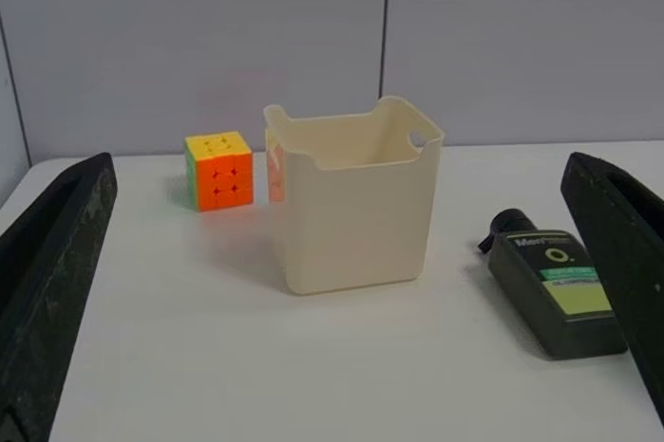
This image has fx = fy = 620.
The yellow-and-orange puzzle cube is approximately 6.1 centimeters in width.
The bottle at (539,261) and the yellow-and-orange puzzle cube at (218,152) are 29.4 centimeters apart.
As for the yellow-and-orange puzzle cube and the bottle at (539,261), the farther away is the yellow-and-orange puzzle cube.
